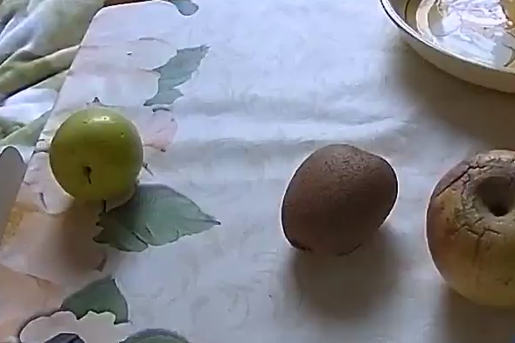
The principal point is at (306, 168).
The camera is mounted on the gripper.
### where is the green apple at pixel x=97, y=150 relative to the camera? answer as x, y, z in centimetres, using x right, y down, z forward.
(-10.9, -2.2, 34.1)

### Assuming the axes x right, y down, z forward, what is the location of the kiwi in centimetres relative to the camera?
(2.0, 0.1, 31.3)

